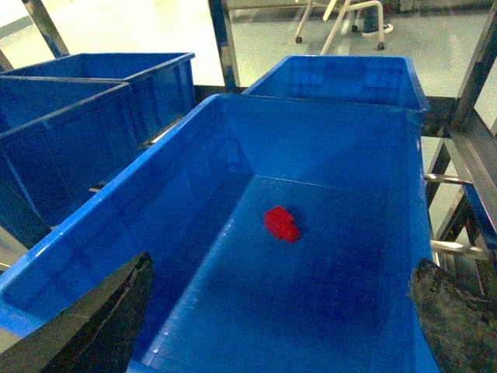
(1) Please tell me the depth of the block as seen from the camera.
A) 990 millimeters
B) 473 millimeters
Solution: B
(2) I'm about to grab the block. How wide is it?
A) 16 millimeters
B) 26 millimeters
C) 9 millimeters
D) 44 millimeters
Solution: D
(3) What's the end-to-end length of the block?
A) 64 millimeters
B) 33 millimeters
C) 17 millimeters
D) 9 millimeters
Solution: A
